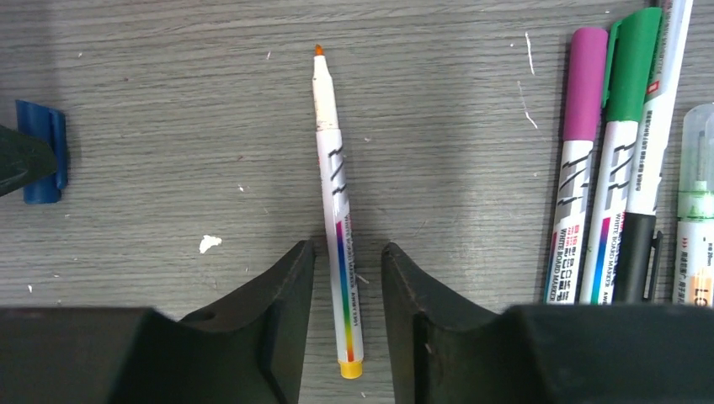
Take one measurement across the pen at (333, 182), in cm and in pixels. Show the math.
Real size ≈ 13.4 cm
Edges: (320, 47), (353, 378)
Size in the image = √((353 − 320)² + (378 − 47)²) = 333 px
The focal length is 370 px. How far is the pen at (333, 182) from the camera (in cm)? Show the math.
Distance from the camera = focal length × real size / size in the image = 370 × 13.4 / 333 = 14.9 cm
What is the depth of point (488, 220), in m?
0.148
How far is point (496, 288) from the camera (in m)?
0.150
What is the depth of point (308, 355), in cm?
15.4
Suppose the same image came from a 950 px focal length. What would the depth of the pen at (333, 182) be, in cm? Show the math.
Distance from the camera = focal length × real size / size in the image = 950 × 13.4 / 333 = 38.2 cm
